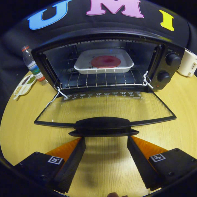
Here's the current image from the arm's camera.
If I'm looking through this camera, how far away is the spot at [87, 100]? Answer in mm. 249
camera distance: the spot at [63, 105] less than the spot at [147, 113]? nope
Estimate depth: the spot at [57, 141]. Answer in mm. 186
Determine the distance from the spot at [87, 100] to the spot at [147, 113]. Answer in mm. 170
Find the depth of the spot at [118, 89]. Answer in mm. 243
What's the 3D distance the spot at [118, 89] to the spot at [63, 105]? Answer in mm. 165
